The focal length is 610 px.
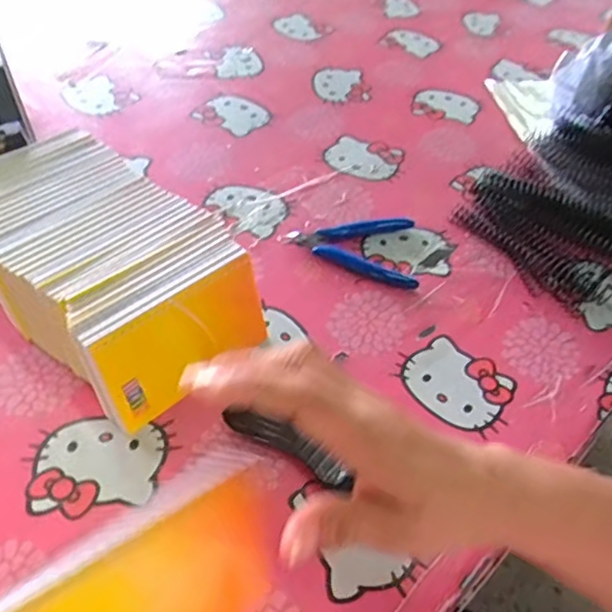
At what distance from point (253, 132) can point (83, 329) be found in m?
0.362

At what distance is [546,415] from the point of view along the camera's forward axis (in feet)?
1.518

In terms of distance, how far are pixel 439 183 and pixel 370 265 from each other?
0.166m

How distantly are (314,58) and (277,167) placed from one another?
0.825 ft

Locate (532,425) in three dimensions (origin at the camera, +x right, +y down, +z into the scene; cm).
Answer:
(17.0, 9.0, 45.4)

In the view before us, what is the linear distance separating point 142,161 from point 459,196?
0.326 m

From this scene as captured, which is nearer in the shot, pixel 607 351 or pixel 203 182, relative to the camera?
pixel 607 351

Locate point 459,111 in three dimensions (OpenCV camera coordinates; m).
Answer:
(0.184, -0.233, 0.728)

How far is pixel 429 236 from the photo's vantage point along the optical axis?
1.897 ft

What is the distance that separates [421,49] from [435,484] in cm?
75.6

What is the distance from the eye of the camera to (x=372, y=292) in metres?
0.524

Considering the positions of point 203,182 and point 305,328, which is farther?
point 203,182

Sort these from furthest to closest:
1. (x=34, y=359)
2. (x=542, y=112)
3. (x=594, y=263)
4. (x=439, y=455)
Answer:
1. (x=542, y=112)
2. (x=594, y=263)
3. (x=34, y=359)
4. (x=439, y=455)

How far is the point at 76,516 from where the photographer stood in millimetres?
380

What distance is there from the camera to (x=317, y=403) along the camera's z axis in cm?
24.0

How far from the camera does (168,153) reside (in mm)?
626

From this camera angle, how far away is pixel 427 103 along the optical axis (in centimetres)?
76.0

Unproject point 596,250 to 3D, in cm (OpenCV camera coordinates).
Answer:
(27.6, -5.2, 57.7)

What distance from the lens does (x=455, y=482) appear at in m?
0.256

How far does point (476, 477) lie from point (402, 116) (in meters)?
0.543

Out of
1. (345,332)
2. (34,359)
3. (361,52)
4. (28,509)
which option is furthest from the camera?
(361,52)

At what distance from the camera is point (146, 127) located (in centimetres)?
66.4

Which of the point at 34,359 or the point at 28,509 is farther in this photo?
the point at 34,359
